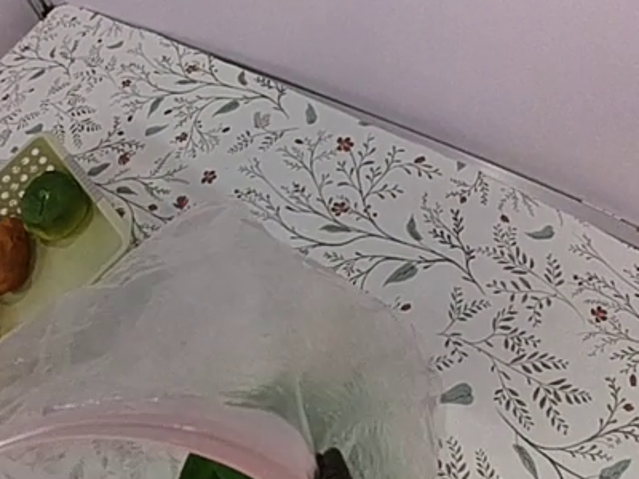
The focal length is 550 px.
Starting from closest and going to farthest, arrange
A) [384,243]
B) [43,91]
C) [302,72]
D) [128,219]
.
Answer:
[384,243] < [128,219] < [302,72] < [43,91]

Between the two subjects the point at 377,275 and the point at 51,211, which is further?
the point at 51,211

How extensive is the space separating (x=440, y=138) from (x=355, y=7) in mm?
166

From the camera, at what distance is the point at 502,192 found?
19.53 inches

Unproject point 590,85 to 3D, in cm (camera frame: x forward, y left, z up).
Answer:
(37.5, -21.1, 11.5)

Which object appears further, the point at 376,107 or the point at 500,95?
the point at 376,107

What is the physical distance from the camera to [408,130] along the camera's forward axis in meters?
0.562

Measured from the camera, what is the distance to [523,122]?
0.455 metres

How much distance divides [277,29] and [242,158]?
0.475 ft

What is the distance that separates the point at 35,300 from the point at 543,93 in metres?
0.534

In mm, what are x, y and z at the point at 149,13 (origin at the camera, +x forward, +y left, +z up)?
(671, 232, 304)

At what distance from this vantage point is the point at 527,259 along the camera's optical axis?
1.520 ft

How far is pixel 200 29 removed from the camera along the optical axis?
63.3 cm

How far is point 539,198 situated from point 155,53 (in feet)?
1.677

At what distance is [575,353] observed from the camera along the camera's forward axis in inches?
16.43

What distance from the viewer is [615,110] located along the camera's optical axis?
0.379 metres

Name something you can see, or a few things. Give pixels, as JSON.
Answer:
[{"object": "zipper", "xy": [79, 420]}]

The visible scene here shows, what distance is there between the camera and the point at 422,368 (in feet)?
1.437
